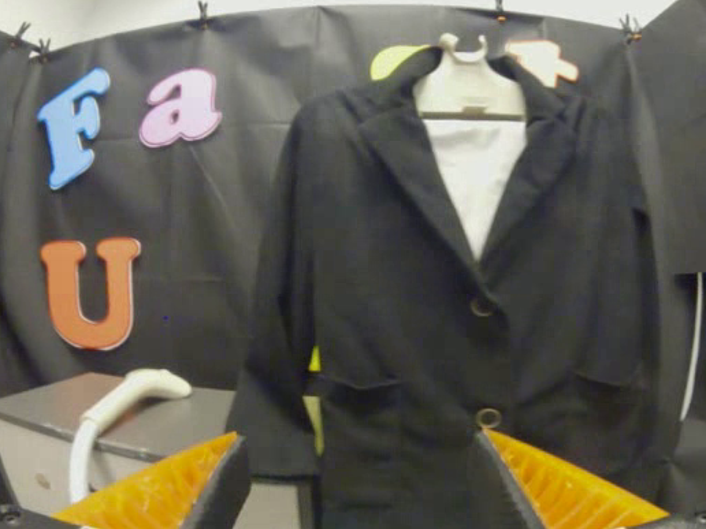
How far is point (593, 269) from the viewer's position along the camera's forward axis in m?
0.39

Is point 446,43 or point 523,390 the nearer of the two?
point 523,390

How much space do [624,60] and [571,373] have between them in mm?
1050

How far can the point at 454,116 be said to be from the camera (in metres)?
0.45

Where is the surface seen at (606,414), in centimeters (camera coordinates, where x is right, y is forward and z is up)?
(24.0, 34.6, -16.5)

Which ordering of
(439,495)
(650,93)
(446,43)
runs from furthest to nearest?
(650,93) → (446,43) → (439,495)

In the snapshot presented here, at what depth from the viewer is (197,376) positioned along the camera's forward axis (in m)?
0.86

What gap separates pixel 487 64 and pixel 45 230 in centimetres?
102.6

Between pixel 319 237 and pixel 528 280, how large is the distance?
20.6 cm

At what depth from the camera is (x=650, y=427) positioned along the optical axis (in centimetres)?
34.8

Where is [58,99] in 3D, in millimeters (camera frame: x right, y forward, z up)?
(-796, 900, 508)

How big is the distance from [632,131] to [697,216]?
0.32 meters

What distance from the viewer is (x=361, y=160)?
430mm

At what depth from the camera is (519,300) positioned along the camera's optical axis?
0.38 m

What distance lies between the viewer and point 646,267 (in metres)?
0.39

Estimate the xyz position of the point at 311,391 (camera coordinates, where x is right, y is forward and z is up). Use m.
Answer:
(-0.045, 0.453, -0.156)

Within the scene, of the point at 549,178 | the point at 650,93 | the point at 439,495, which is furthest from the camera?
the point at 650,93

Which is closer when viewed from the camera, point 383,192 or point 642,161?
point 383,192

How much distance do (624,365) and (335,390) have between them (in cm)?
27.8

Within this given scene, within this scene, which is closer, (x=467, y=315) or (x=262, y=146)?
(x=467, y=315)

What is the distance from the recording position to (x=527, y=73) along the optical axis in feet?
1.48

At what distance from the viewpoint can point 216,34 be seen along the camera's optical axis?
925 millimetres

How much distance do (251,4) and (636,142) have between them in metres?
1.08
